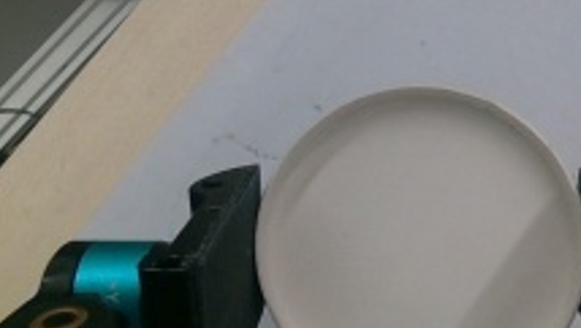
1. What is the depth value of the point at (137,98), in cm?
37.0
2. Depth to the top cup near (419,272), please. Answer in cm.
8.0
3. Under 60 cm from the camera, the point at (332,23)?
Yes
